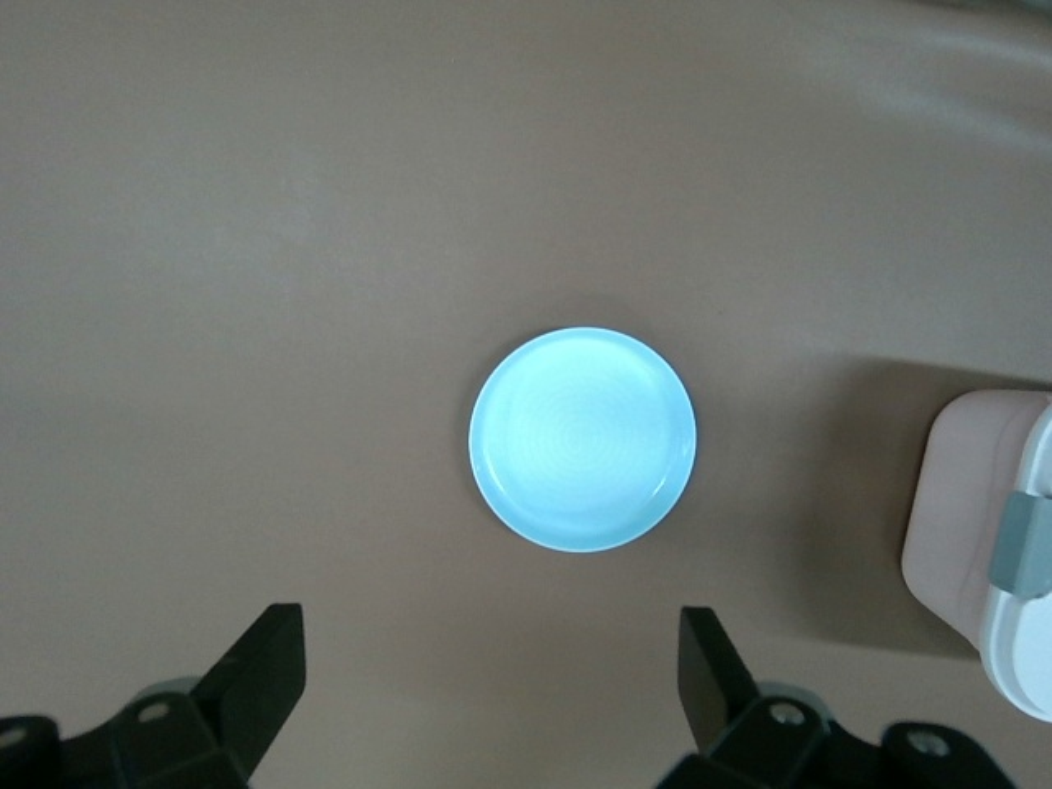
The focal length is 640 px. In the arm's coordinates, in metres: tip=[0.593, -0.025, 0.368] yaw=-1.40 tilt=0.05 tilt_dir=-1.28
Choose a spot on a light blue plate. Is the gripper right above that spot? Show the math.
Light blue plate: at (582, 442)
Going straight down, the gripper lands at: (496, 441)
Gap right in the image ≈ 0.072 m
Gap up in the image ≈ -0.004 m
Image right, in the arm's axes = (cos(yaw), sin(yaw)) = (cos(-1.40), sin(-1.40)) = (0.170, -0.985)
Image up, in the arm's axes = (-sin(yaw), cos(yaw)) = (0.985, 0.170)
Move = gap right × image right + gap up × image up = 0.072 × (0.170, -0.985) + (-0.004) × (0.985, 0.170) = (0.008, -0.072) m
New position = tip + move = (0.593, -0.025) + (0.008, -0.072) = (0.601, -0.097) m
Length of the move = √(0.008² + (-0.072)²) = 0.072 m
Lined up (within 0.02 m)? 0.072 ≥ 0.02, so no
